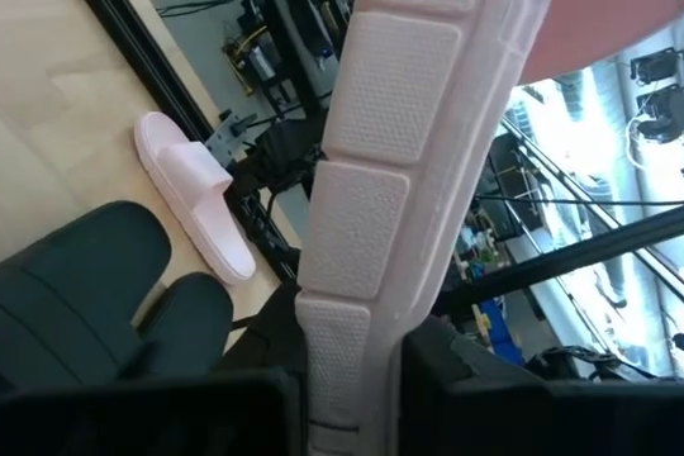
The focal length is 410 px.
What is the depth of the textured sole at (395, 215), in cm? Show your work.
Actual size ≈ 2.8 cm
Endpoints: (313, 187), (456, 236)
Size in the image = √((456 - 313)² + (236 - 187)²) = 151 px
Depth = focal length · actual size / size in the image = 410 · 2.8 / 151 = 7.6 cm
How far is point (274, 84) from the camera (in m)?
3.55
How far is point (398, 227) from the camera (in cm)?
7.6
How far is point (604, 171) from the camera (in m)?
3.99
